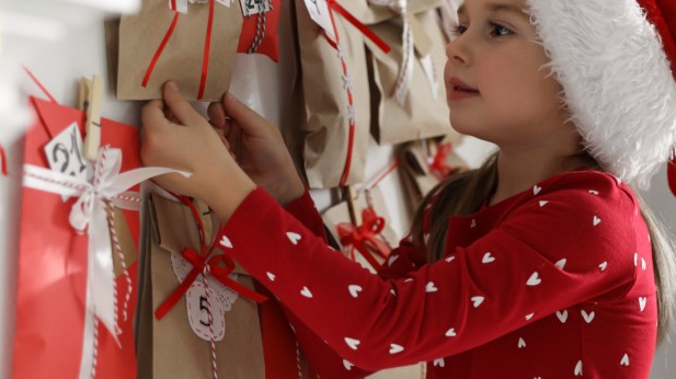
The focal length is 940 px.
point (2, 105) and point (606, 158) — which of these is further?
point (606, 158)

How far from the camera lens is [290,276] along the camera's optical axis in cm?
88

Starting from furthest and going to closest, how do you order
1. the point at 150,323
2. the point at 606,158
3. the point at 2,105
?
the point at 606,158
the point at 150,323
the point at 2,105

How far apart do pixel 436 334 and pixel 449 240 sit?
0.66ft

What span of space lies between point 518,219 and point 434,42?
1.50ft

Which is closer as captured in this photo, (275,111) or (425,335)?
(425,335)

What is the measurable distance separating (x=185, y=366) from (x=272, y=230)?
6.0 inches

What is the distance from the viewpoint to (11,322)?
0.75 meters

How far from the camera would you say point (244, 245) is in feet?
2.90

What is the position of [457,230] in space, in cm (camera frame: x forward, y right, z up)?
(106, 13, -5)

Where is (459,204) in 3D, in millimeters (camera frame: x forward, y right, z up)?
(1146, 147, -18)

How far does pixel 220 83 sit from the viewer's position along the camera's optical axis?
0.94 m

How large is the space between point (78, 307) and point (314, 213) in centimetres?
31

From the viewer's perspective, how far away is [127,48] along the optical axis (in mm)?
833

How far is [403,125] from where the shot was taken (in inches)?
48.7

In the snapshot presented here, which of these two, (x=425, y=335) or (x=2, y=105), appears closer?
(x=2, y=105)

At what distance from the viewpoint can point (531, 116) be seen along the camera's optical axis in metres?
1.04

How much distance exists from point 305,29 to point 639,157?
396 mm

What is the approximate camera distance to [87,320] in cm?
80

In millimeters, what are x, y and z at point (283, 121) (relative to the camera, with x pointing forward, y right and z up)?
(1101, -64, 80)

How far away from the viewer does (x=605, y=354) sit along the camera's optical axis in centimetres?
99

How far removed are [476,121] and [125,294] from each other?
0.43 metres

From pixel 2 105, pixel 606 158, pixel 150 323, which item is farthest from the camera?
pixel 606 158
